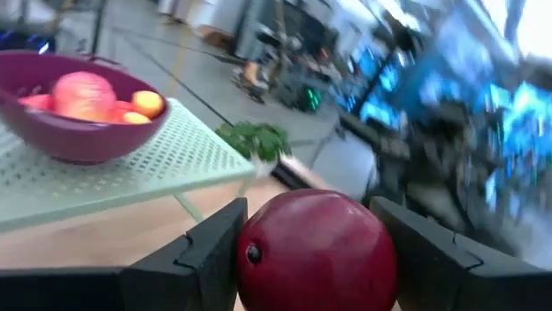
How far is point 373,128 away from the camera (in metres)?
1.200

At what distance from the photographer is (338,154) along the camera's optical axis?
12.780 feet

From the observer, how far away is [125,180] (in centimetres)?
30.0

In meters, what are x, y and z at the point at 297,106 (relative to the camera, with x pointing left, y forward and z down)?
(-0.370, 4.877, -0.827)

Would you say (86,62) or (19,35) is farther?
(19,35)

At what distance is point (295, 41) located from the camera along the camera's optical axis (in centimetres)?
448.3

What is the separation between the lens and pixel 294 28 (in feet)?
14.527

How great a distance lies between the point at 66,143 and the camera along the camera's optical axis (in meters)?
0.228

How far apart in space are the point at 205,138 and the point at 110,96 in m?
0.175

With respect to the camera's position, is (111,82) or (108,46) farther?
(108,46)

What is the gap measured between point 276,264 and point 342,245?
0.018 m

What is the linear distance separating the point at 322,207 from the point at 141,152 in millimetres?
329

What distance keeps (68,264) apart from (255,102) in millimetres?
4054

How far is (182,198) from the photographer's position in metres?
0.558

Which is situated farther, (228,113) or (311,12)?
(311,12)

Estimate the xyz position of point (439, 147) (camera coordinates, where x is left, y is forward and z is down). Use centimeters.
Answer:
(-26.7, 46.1, -1.3)

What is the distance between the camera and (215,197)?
606mm
